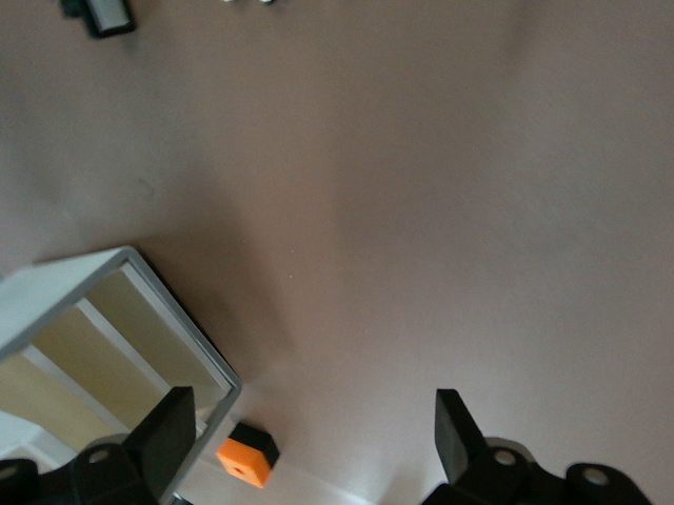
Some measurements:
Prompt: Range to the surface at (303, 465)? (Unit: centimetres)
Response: 72.7 centimetres

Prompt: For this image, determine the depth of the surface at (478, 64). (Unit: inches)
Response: 9.1 inches

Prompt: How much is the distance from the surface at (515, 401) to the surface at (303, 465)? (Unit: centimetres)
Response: 47.6 centimetres

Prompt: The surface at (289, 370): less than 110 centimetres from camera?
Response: Yes

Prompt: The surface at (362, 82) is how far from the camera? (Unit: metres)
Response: 0.266 metres

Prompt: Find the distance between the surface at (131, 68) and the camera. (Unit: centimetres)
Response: 34.3 centimetres

